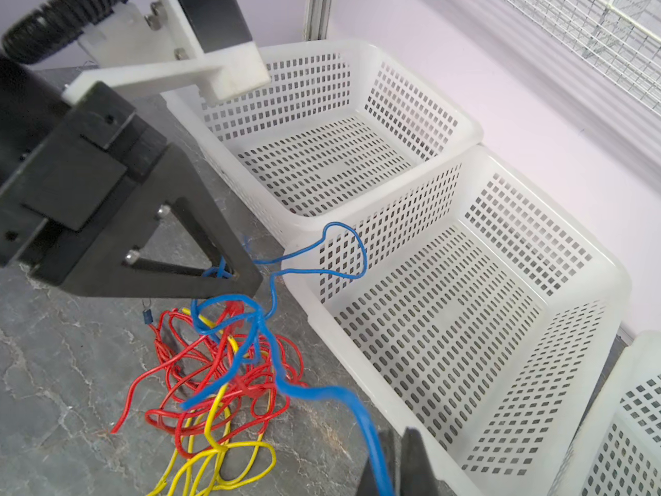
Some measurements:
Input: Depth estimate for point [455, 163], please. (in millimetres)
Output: 430 millimetres
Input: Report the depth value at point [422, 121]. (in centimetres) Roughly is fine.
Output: 54 centimetres
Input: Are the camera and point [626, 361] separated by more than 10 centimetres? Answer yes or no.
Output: yes
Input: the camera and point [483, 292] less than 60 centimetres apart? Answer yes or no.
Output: yes
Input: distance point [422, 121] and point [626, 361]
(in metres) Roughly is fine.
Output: 0.41 metres
